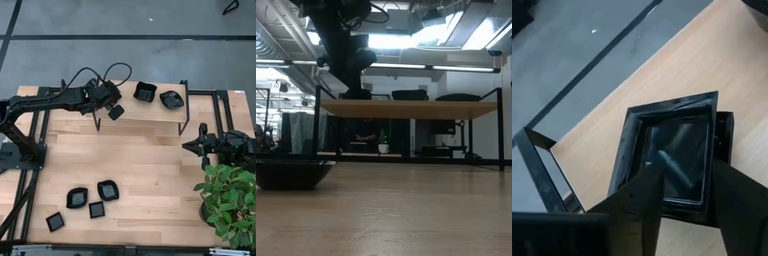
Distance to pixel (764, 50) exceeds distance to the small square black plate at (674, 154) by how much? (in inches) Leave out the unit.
2
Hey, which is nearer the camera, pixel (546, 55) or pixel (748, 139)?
pixel (748, 139)
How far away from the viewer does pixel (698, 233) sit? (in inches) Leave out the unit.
5
